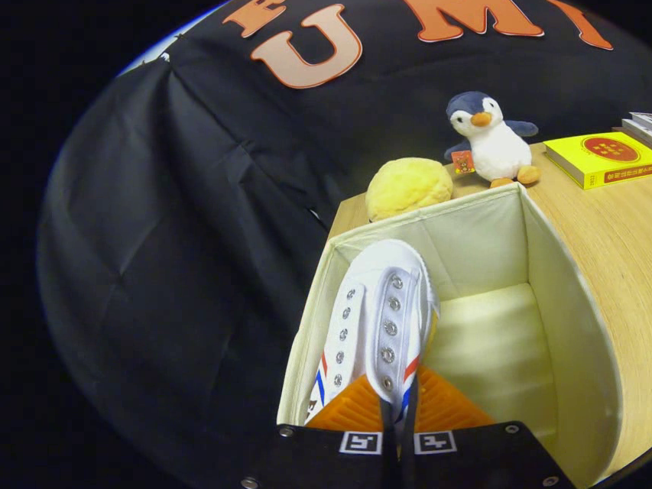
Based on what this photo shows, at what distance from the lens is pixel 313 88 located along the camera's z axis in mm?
630

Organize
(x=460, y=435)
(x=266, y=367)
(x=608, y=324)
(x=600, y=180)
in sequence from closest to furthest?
(x=460, y=435) < (x=608, y=324) < (x=600, y=180) < (x=266, y=367)

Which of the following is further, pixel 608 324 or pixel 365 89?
pixel 365 89

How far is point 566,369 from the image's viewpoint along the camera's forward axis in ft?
0.319

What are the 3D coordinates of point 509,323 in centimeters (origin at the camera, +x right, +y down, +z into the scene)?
(18.8, 9.6, 19.9)

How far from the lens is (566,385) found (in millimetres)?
90

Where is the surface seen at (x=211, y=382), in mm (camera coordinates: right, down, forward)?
(-392, 450, 601)

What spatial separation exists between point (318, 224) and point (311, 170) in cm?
23.9

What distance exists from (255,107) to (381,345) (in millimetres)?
912

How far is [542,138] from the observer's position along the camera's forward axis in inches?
17.36

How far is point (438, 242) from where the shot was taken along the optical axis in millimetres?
214

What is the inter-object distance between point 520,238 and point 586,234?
17.9 centimetres

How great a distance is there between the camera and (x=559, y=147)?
12.21 inches

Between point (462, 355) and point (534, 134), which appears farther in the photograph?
point (534, 134)

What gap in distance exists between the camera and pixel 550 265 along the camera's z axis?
124 millimetres

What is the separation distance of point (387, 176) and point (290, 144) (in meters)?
0.558

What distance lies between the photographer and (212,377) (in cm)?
61.1

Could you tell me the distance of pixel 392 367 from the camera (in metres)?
0.108

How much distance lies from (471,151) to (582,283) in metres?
0.386

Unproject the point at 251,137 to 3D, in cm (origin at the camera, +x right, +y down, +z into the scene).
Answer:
(-29.0, -43.1, 79.7)

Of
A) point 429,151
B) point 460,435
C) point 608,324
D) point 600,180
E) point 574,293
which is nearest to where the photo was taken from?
point 460,435

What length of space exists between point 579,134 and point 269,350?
4.275 ft
